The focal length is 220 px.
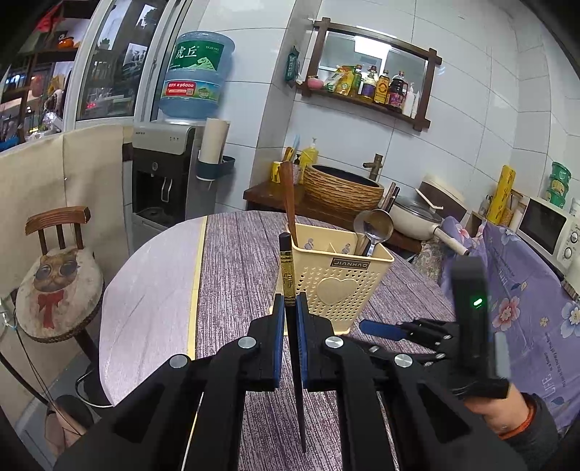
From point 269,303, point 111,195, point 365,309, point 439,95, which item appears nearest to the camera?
point 269,303

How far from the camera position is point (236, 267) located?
42.9cm

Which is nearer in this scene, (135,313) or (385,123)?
(135,313)

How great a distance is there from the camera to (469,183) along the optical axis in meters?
1.00

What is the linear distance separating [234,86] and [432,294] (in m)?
1.06

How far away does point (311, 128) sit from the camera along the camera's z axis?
1.13 metres

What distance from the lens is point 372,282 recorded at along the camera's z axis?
0.28 m

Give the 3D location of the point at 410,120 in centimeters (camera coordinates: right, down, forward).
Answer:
(62.9, -64.6, 91.7)

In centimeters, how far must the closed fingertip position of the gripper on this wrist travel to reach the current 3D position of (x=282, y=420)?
17.8

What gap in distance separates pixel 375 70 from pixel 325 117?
0.41 metres

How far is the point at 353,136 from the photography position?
1099 millimetres

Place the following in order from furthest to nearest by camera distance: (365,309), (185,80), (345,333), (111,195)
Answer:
(111,195) > (185,80) > (365,309) > (345,333)

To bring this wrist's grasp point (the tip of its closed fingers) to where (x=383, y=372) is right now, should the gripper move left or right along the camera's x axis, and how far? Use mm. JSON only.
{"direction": "right", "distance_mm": 33}

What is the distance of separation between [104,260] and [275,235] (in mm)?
801

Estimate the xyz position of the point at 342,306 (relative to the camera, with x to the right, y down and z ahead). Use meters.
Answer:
(0.073, 0.089, 0.298)

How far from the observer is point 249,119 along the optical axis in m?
0.82

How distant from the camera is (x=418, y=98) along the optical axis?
0.88 meters

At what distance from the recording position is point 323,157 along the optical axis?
3.884 feet

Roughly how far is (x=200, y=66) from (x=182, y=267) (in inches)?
28.33

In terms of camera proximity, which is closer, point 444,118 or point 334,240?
point 334,240

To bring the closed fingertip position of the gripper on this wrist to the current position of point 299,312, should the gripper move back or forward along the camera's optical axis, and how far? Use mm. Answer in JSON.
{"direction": "back", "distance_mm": 31}

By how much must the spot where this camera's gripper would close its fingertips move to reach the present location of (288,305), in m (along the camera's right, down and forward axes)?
(-0.001, -0.003, -0.020)

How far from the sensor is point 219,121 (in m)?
0.65

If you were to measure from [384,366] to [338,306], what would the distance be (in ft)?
0.77

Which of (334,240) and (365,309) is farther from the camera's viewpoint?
(365,309)

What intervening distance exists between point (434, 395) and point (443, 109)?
1436mm

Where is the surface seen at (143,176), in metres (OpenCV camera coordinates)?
(-0.625, -0.280, 0.761)
